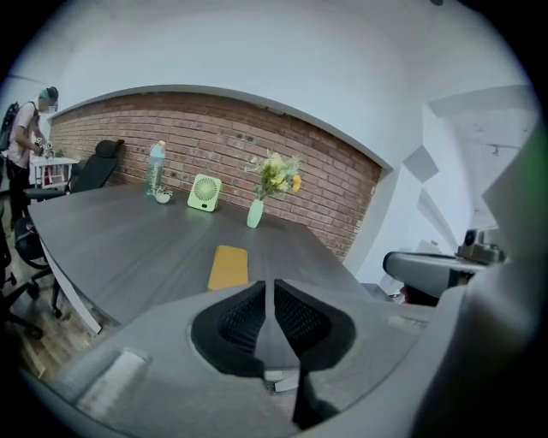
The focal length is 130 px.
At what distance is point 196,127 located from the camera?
27.06 inches

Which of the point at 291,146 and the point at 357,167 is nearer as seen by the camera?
the point at 291,146

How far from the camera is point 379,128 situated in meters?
0.659

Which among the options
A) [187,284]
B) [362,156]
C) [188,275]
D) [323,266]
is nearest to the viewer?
[187,284]

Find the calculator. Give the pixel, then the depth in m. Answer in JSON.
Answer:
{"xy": [227, 267], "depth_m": 0.264}

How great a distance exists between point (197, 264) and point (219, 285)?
86 millimetres

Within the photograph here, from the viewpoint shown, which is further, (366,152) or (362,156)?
(362,156)

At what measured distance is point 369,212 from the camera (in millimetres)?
948

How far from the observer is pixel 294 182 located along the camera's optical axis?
1.653 ft

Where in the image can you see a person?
[21,145]

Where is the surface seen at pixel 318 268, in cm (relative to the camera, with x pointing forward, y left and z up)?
(41.3, -15.8, -17.4)

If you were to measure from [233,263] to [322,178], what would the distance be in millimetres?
829

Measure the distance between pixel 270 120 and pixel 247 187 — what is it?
478 mm

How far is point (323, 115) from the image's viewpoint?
2.042ft

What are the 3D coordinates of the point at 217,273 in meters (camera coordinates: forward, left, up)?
(0.237, 0.112, -0.113)

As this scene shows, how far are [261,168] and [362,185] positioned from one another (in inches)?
35.35

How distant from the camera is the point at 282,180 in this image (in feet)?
1.576

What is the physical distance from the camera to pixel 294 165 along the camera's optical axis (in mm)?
497

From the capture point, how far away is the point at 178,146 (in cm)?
70.5
